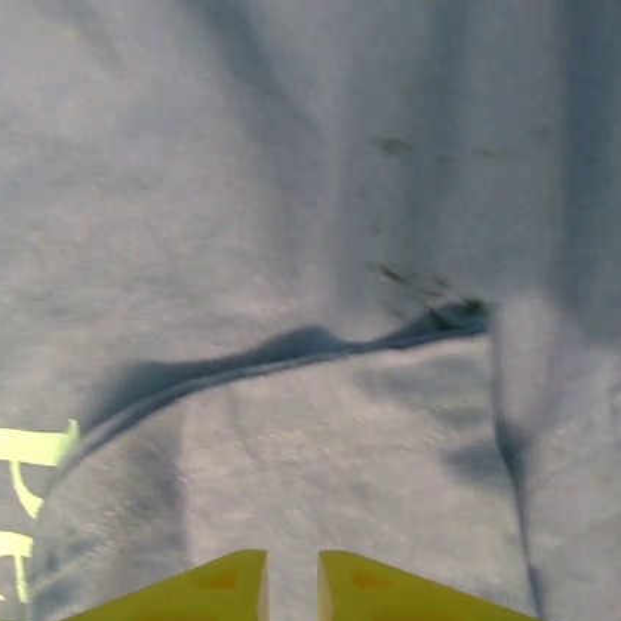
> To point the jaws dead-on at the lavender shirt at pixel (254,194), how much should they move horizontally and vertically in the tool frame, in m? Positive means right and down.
(-0.009, -0.047)
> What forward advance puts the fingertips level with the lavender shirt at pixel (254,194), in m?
0.072
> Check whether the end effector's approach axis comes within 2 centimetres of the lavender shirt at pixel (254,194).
No.
